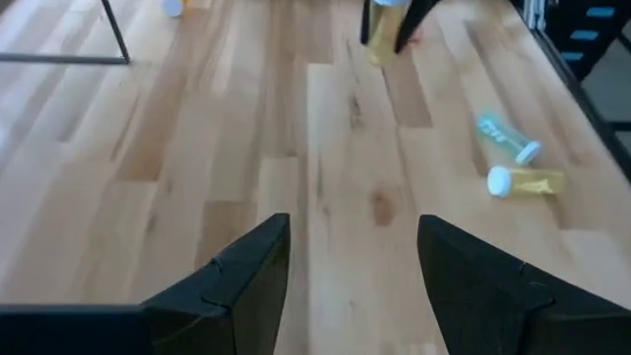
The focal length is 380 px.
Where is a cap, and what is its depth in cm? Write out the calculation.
Position in the image: (526, 154)
Edges: (519, 163), (539, 142)
Apparent size = √((539 − 519)² + (163 − 142)²) = 29 px
Actual size ≈ 2.6 cm
Depth = focal length × actual size ÷ apparent size = 380 × 2.6 ÷ 29 = 34.1 cm
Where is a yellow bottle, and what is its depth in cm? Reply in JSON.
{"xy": [511, 182], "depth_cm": 34.2}
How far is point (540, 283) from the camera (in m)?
0.07
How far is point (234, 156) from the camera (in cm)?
35.4
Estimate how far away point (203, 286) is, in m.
0.06
